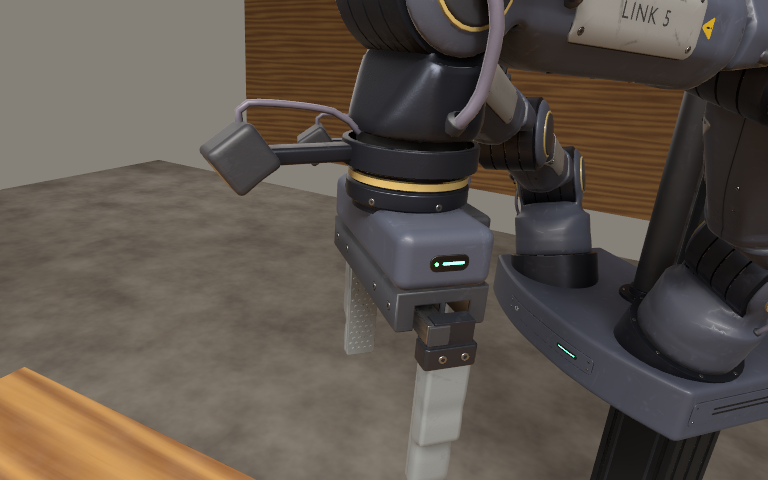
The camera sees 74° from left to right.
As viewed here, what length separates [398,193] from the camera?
0.239 meters

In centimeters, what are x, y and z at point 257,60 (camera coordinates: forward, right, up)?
(626.2, -154.2, 218.8)

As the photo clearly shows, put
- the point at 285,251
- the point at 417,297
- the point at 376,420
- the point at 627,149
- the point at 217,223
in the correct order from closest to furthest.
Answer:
the point at 417,297 < the point at 376,420 < the point at 285,251 < the point at 217,223 < the point at 627,149

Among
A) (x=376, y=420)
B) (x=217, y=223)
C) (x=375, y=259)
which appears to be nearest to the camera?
(x=375, y=259)

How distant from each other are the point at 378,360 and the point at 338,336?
0.273 meters

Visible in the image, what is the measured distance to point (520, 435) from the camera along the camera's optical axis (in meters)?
1.966

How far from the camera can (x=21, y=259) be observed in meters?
3.084

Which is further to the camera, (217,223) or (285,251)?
(217,223)

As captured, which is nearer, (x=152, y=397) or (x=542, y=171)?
(x=542, y=171)

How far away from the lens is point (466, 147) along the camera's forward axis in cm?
27.1

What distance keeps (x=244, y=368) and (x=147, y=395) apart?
391mm

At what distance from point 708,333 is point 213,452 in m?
1.626

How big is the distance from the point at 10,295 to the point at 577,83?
183.68 inches

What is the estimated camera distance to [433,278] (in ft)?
0.745

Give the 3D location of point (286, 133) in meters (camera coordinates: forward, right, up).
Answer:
(6.383, -1.211, 1.323)

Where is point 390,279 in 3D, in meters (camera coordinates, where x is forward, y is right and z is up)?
(0.231, 0.003, -0.018)

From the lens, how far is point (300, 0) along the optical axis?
18.992 ft

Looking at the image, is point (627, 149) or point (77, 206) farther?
point (627, 149)

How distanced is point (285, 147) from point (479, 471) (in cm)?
180.3

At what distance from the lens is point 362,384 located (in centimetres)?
218.9

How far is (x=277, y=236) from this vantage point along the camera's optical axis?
3.763 meters

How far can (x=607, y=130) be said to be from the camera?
15.803 ft

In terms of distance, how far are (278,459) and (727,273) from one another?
1.561 meters
